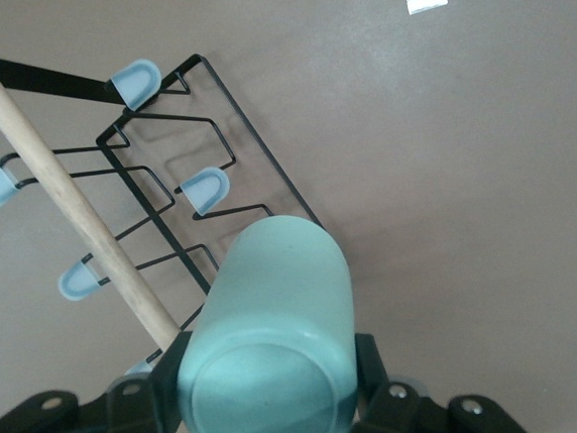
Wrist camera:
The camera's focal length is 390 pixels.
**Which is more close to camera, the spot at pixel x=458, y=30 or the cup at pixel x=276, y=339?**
I'd say the cup at pixel x=276, y=339.

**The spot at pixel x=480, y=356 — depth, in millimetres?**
352 millimetres from the camera.

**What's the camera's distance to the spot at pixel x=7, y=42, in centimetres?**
That's 38.2 centimetres.

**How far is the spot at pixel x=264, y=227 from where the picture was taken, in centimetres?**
Its depth is about 18.8 centimetres.

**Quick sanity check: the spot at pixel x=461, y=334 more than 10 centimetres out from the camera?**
yep

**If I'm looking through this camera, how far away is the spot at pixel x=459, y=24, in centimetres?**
The camera is 30.1 centimetres from the spot at pixel x=459, y=24.

